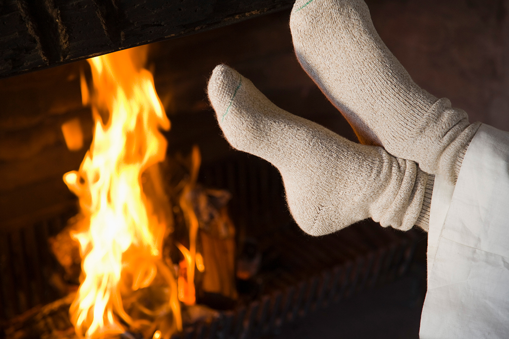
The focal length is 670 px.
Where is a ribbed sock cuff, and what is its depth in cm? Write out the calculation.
Pixel: (426, 204)
Edge pixels: (422, 228), (431, 174)
Apparent size = √((431 - 422)² + (228 - 174)²) = 55 px
Physical size ≈ 7.2 cm
Distance from the camera = focal length · physical size / apparent size = 670 · 7.2 / 55 = 87.7 cm
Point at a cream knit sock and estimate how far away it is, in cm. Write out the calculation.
Pixel: (320, 163)
Edge pixels: (209, 97), (426, 226)
Apparent size = √((426 - 209)² + (226 - 97)²) = 252 px
Physical size ≈ 32.5 cm
Distance from the camera = focal length · physical size / apparent size = 670 · 32.5 / 252 = 86.4 cm
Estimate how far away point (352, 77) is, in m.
0.85
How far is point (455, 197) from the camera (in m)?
0.81
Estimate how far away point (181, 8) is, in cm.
94.1
